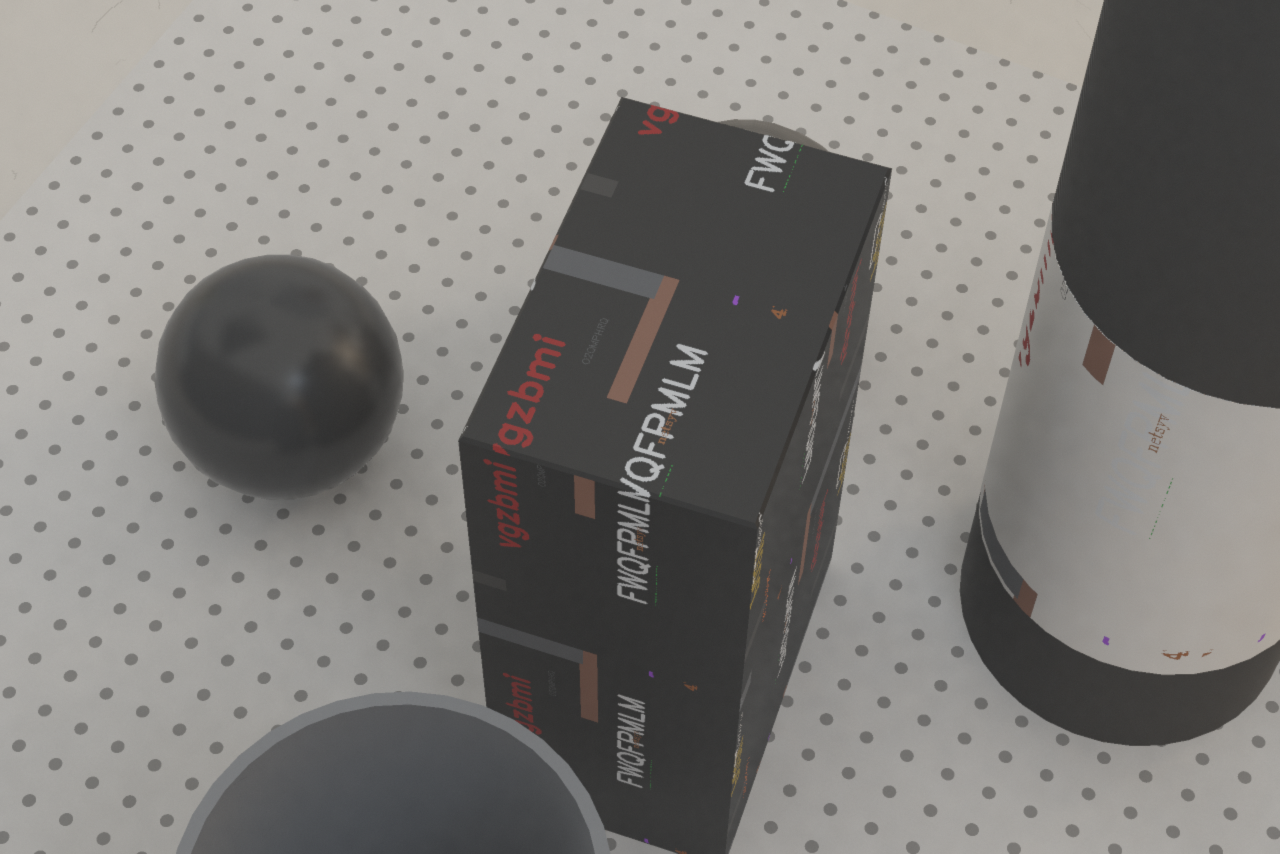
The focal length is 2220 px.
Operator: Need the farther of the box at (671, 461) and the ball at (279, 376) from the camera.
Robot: the ball
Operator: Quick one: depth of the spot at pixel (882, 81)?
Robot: roughly 713mm
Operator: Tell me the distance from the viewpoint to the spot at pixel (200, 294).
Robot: roughly 586mm
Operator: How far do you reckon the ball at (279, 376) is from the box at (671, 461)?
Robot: roughly 171mm
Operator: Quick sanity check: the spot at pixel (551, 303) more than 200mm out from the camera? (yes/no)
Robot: yes
